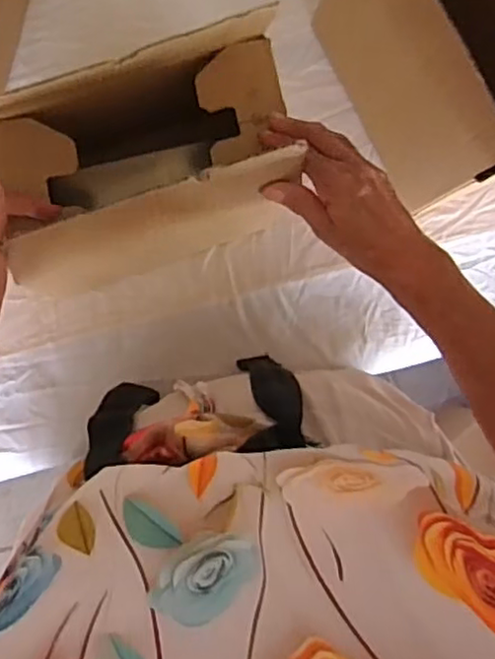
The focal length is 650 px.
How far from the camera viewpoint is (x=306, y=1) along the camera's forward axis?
0.684 metres

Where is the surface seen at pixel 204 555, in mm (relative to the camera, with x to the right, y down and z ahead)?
(-19, 92, 283)

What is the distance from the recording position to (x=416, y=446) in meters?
0.425

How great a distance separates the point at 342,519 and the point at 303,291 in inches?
16.99

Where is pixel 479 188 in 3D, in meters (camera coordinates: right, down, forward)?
(0.253, -0.159, 0.711)

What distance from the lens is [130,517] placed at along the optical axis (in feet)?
1.007

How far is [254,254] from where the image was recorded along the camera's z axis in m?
0.668

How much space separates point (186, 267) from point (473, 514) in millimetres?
394

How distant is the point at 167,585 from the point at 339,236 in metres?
0.276

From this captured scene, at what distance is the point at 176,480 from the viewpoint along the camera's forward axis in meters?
0.314

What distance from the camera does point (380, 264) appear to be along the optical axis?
1.499 ft

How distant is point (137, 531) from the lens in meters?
0.302

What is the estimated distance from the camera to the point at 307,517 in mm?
274

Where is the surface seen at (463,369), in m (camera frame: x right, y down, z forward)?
(0.138, 0.023, 0.432)

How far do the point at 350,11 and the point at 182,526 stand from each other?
0.492m

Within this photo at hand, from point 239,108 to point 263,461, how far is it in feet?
1.001

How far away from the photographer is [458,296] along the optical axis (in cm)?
44.1
